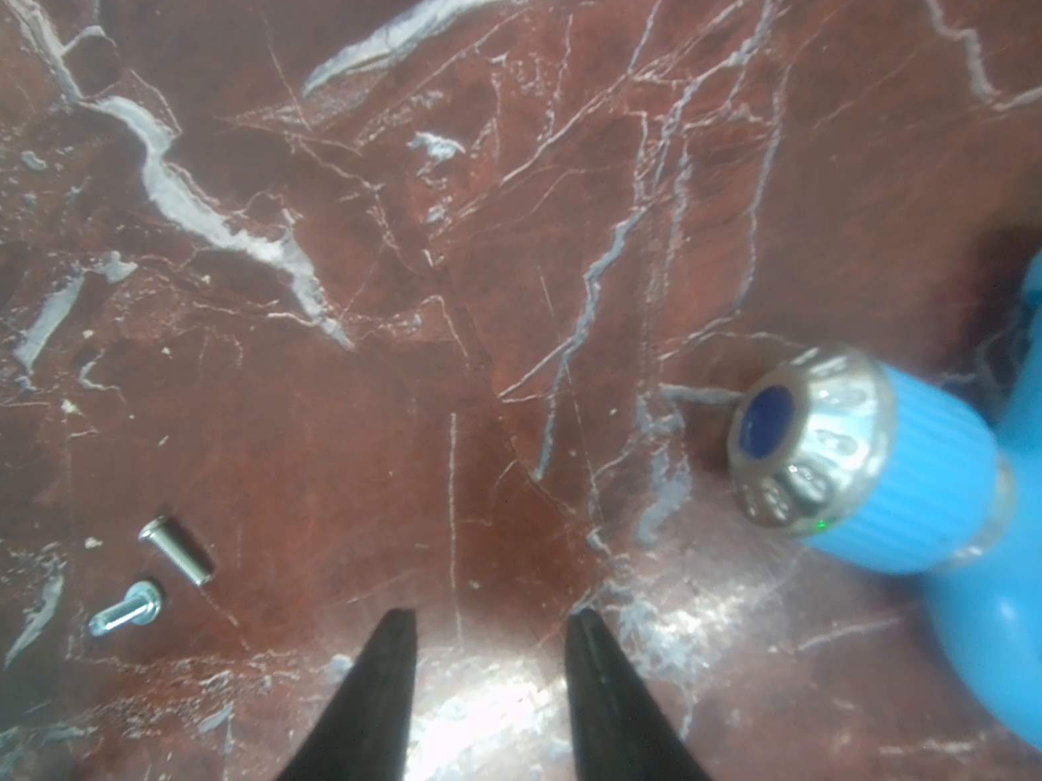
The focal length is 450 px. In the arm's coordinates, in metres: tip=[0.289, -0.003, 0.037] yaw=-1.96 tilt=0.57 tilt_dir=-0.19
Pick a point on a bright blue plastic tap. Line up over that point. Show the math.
Bright blue plastic tap: at (897, 467)
Where the gripper would land: (504, 585)
Offset right in the picture ≈ 0.071 m
Offset up in the picture ≈ 0.035 m
Picture right, in the arm's axes = (cos(yaw), sin(yaw)) = (cos(-1.96), sin(-1.96)) = (-0.379, -0.925)
Picture up, in the arm's axes = (-sin(yaw), cos(yaw)) = (0.925, -0.379)
Move = offset right × picture right + offset up × picture up = 0.071 × (-0.379, -0.925) + 0.035 × (0.925, -0.379) = (0.005, -0.079) m
Goal = tip + move = (0.289, -0.003) + (0.005, -0.079) = (0.294, -0.082) m
Distance to move = √(0.005² + (-0.079)²) = 0.079 m
Already lined up (within 0.02 m)? 0.079 ≥ 0.02, so no
